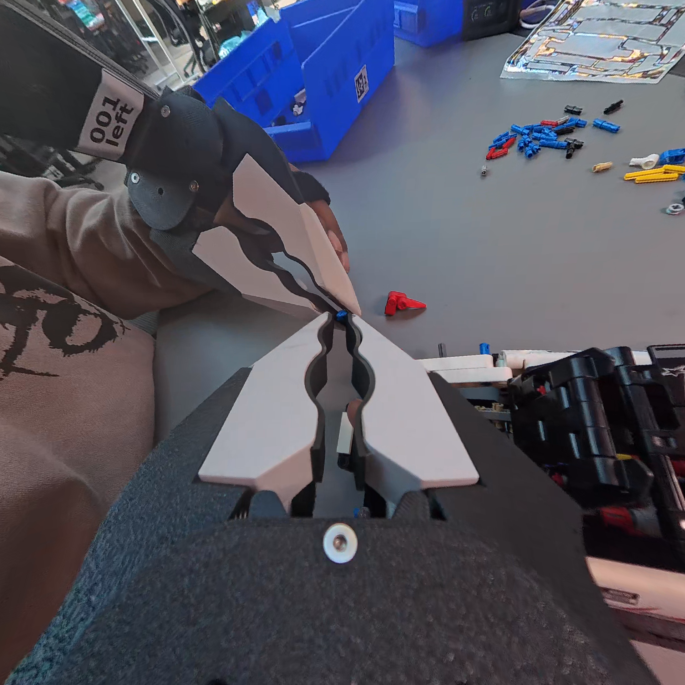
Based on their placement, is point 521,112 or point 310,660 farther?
point 521,112

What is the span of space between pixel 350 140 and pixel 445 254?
269mm

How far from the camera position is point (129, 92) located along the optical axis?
0.466 feet

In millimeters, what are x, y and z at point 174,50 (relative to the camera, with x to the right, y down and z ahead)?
(-2151, -3734, 3675)

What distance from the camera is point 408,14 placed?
449 mm

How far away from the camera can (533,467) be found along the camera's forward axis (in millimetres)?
66

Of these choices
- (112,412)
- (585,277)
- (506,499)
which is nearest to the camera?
(506,499)

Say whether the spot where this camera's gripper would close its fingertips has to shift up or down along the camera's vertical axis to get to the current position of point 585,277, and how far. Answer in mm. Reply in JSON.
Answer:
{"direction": "up", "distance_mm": 31}

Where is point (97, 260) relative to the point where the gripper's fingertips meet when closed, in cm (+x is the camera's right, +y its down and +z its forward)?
(-23.9, -6.5, 12.8)

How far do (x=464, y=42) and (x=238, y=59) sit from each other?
0.353 m

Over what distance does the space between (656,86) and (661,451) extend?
385 millimetres

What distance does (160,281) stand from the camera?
295 millimetres

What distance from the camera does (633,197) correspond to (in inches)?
8.72

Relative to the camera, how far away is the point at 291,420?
7.7 cm

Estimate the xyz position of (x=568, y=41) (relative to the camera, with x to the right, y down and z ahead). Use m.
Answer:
(0.261, -0.347, 0.332)

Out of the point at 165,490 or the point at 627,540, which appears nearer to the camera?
the point at 165,490

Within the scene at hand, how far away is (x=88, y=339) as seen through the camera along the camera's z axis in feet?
0.791

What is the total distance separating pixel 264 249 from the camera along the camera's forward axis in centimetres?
19.4

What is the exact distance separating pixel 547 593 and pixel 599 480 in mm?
53

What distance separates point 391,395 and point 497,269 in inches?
7.57

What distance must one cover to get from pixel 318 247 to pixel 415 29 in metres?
0.551

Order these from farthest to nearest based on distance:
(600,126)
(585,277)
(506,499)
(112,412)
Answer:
(600,126)
(112,412)
(585,277)
(506,499)

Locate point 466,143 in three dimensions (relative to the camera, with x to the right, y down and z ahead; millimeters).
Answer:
(138, -221, 319)

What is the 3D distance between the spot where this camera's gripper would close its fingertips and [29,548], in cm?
21.1

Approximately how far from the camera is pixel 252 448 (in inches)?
2.76

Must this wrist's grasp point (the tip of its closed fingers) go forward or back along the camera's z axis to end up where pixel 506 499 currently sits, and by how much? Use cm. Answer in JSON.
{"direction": "back", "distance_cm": 9.3}

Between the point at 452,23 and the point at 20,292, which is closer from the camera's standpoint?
the point at 20,292
